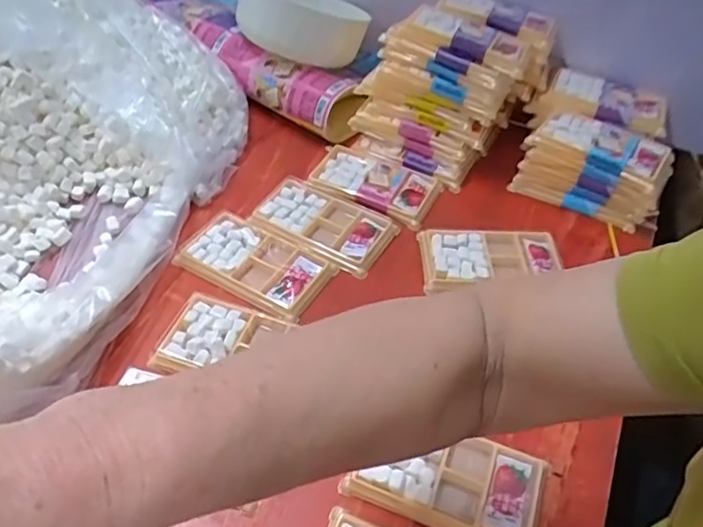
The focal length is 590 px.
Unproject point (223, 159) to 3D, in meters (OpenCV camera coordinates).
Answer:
(-0.142, -0.115, 0.650)

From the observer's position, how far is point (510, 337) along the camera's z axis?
0.949 feet

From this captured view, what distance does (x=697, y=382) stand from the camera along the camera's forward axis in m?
0.25

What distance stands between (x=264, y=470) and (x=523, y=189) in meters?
0.53

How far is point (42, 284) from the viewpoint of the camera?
1.713 ft

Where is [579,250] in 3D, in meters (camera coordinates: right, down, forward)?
(0.240, -0.014, 0.620)

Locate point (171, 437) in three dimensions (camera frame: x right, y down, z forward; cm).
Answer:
(-6.0, 5.8, 19.6)

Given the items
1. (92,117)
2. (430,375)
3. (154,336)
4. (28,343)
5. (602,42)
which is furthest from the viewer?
(602,42)

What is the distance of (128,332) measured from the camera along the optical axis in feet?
1.67

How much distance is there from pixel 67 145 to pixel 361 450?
1.664 ft

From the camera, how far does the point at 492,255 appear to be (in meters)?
0.58

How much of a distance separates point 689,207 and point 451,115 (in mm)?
348

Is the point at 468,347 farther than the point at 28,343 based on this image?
No

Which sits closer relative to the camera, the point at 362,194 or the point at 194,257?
the point at 194,257

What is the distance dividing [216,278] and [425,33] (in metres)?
0.34

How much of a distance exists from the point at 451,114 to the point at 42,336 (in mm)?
455

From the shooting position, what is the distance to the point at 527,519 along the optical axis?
40.7cm

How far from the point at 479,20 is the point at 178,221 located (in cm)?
39.6

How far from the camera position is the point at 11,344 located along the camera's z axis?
411mm

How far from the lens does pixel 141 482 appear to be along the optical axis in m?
0.18

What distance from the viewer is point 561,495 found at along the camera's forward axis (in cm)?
43.3

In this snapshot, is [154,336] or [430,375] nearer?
[430,375]

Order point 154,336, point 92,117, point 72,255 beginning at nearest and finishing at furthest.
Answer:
point 154,336 < point 72,255 < point 92,117
